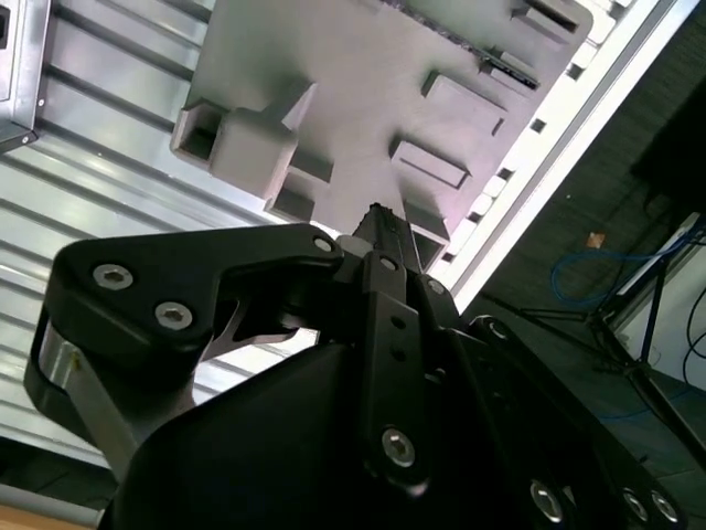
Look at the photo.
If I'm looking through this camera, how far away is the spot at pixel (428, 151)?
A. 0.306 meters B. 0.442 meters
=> A
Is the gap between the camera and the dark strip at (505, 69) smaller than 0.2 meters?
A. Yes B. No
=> B
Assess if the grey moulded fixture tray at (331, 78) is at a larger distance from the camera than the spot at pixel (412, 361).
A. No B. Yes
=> B
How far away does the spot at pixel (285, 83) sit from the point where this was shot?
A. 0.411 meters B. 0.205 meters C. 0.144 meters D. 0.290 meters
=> D
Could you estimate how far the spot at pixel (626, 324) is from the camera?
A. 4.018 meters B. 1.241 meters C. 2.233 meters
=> B
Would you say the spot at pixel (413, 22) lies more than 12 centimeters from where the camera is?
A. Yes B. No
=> A
